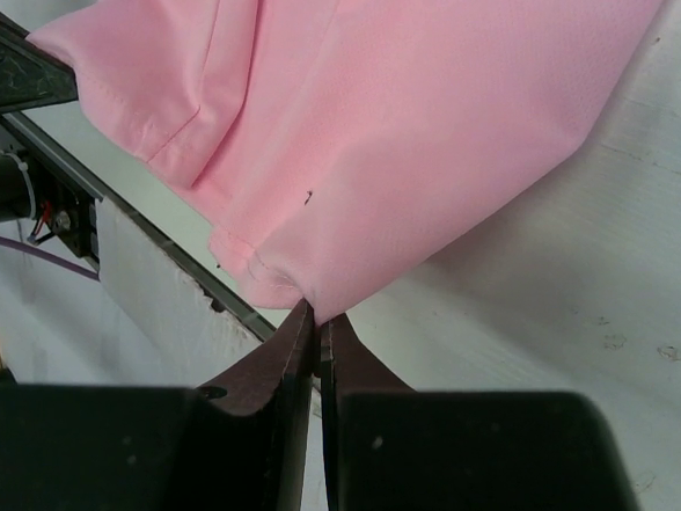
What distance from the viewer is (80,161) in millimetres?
394

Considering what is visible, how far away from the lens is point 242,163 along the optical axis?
23.1 cm

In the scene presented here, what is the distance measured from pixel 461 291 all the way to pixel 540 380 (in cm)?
4.4

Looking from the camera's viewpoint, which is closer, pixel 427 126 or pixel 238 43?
pixel 427 126

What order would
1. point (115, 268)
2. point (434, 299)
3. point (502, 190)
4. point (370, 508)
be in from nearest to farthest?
1. point (370, 508)
2. point (502, 190)
3. point (434, 299)
4. point (115, 268)

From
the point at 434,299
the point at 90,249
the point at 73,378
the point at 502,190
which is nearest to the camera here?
the point at 502,190

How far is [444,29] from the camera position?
0.151 metres

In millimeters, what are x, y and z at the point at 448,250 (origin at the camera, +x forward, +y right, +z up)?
(180, 43, 2)

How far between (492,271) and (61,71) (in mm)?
221

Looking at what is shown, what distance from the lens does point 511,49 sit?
0.454 ft

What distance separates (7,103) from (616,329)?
286mm

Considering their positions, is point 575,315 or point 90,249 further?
point 90,249

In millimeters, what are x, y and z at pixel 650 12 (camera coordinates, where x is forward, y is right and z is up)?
(120, 82, 65)

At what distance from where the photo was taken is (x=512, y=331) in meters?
0.172

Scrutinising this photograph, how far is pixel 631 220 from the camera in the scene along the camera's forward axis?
137 mm

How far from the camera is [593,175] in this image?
141mm

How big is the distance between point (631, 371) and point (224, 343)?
0.230 meters

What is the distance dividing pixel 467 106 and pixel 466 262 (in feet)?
0.196

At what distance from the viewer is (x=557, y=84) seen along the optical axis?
5.24 inches

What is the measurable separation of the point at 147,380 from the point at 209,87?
0.313 meters

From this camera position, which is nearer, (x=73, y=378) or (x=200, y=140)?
(x=200, y=140)

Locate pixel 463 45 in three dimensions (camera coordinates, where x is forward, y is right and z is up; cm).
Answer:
(14.7, 4.0, 6.8)

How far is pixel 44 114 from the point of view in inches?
16.20
